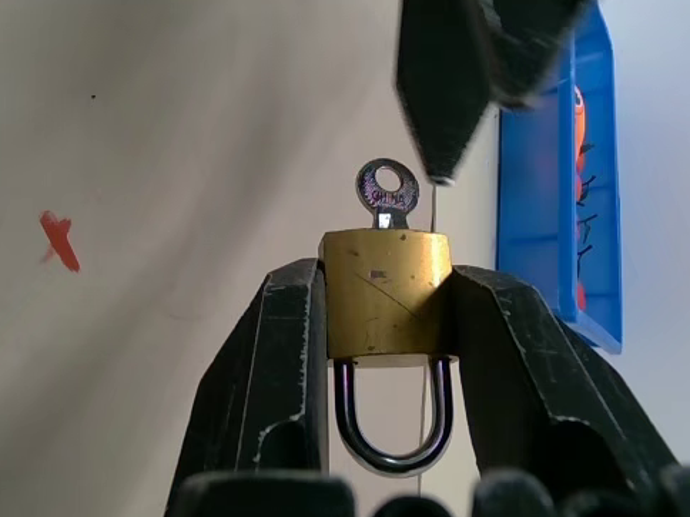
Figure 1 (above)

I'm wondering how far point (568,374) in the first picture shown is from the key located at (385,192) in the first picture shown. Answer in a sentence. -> As the crow flies, the key located at (385,192) in the first picture shown to point (568,374) in the first picture shown is 6.4 centimeters.
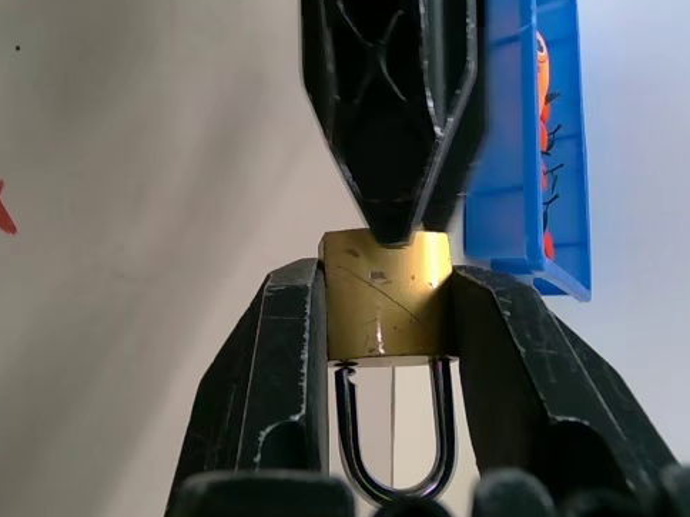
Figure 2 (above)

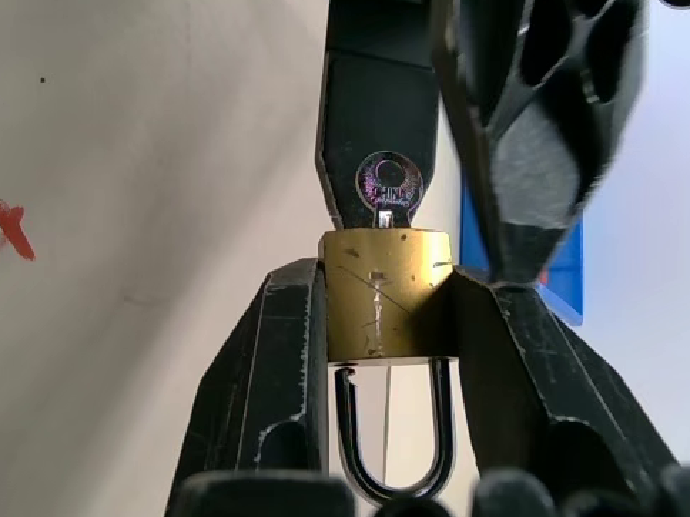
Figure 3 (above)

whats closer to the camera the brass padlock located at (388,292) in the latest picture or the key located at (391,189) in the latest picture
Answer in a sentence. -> Looking at the brass padlock located at (388,292) in the latest picture and the key located at (391,189) in the latest picture, the camera sits closer to the brass padlock.
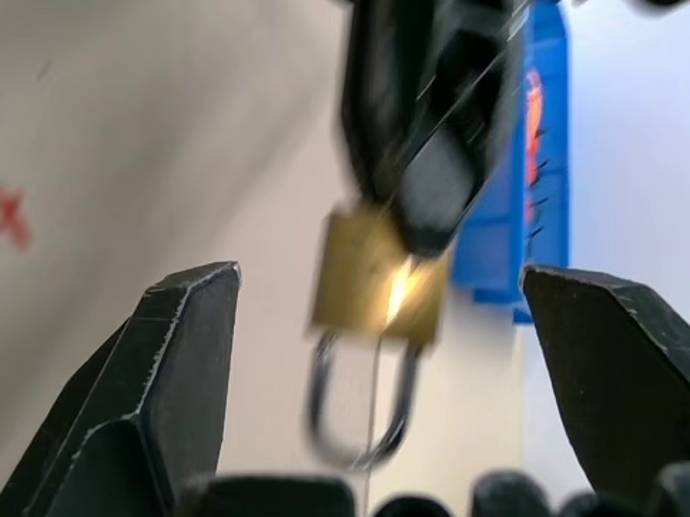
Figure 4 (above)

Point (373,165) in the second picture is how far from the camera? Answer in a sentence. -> From the look of it, point (373,165) in the second picture is 10.0 centimeters from the camera.
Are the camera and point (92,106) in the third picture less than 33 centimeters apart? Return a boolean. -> True
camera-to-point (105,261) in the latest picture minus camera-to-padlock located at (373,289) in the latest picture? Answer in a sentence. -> Along the depth axis, point (105,261) in the latest picture lies beyond the padlock located at (373,289) in the latest picture by 7.0 centimeters.
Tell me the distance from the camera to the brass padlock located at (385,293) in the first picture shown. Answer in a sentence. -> From the look of it, the brass padlock located at (385,293) in the first picture shown is 9.8 centimeters from the camera.
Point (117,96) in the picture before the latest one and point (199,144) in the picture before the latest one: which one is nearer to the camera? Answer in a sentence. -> Out of point (117,96) in the picture before the latest one and point (199,144) in the picture before the latest one, closest to the camera is point (117,96) in the picture before the latest one.
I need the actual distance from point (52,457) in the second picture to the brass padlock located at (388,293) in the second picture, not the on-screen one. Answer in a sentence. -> From point (52,457) in the second picture to the brass padlock located at (388,293) in the second picture it is 10.7 centimeters.
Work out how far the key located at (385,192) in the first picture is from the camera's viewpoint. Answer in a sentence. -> The distance from the camera to the key located at (385,192) in the first picture is 12.0 centimeters.
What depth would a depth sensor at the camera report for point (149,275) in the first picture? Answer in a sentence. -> From the lens, point (149,275) in the first picture is about 16.7 centimeters away.
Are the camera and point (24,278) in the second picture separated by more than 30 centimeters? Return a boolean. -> False
